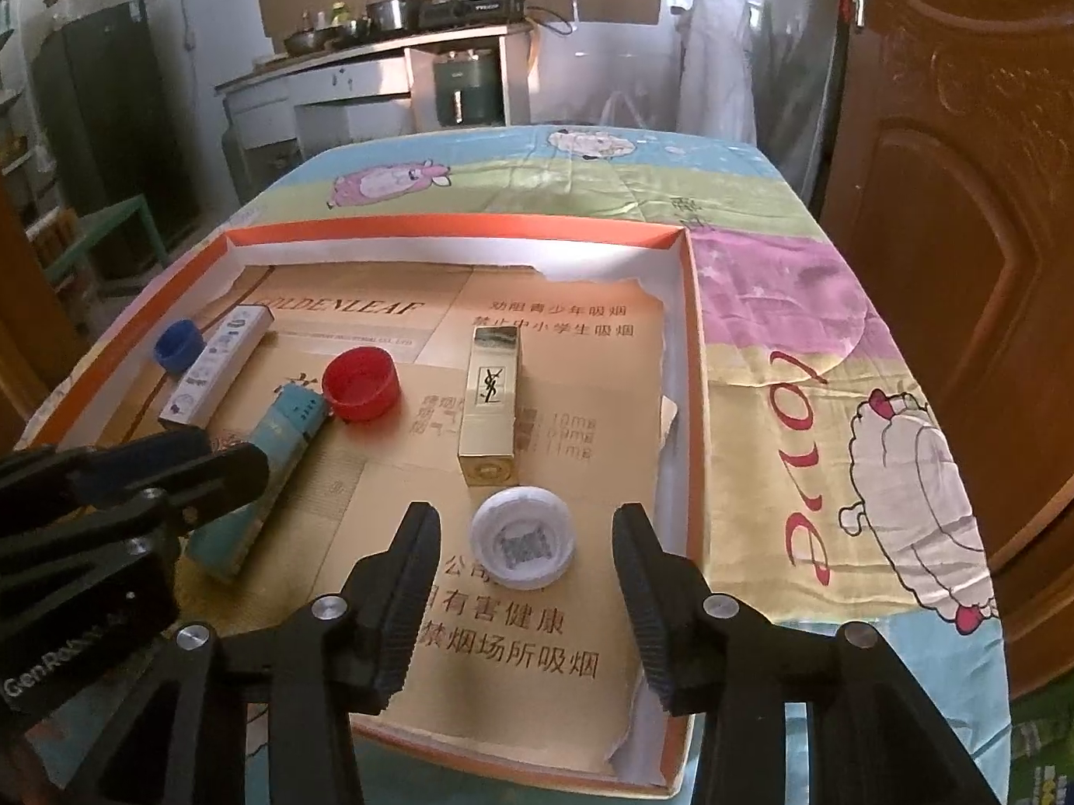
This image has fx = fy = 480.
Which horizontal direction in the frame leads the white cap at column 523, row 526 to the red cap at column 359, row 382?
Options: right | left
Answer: left
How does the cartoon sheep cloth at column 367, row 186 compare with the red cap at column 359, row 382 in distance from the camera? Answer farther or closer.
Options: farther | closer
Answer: farther
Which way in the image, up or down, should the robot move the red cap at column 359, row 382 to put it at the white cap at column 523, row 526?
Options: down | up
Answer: down
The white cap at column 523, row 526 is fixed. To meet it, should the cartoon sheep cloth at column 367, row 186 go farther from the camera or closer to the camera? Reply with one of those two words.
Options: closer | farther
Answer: closer
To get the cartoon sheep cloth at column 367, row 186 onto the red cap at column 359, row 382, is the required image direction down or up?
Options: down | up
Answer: down
